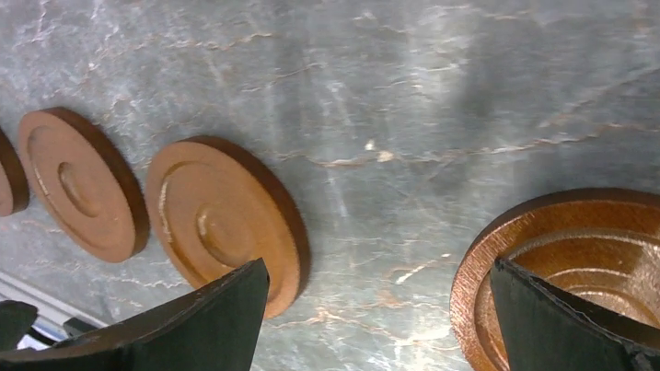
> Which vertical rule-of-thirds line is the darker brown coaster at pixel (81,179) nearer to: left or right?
Left
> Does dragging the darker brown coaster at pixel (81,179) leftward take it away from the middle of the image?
Yes
